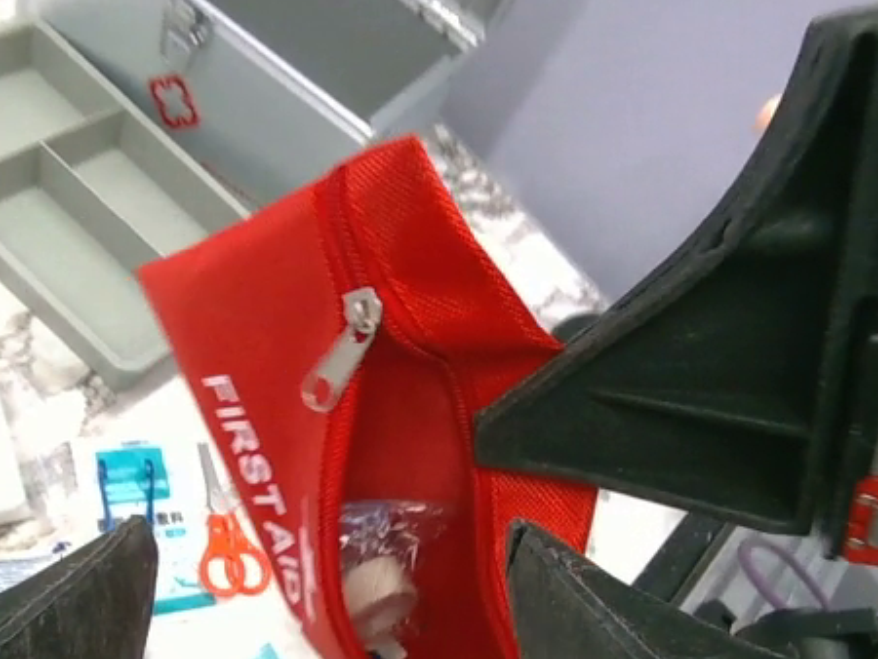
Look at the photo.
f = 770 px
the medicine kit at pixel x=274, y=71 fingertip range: 36.2 cm
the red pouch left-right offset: left by 1.8 cm
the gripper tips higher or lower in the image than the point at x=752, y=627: higher
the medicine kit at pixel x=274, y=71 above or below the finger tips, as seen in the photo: above
